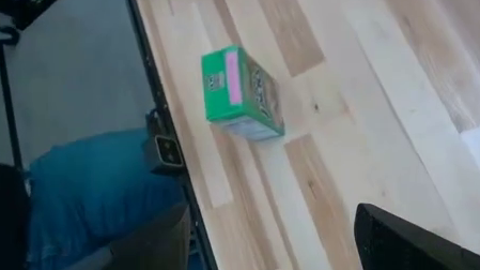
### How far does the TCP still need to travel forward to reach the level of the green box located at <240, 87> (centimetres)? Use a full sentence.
The fingertips would draw level with the green box located at <240, 87> after a forward move of 24.8cm.

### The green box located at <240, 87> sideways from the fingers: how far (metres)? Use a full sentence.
The horizontal offset in the image from the tool tip to the green box located at <240, 87> is 0.012m to the left.

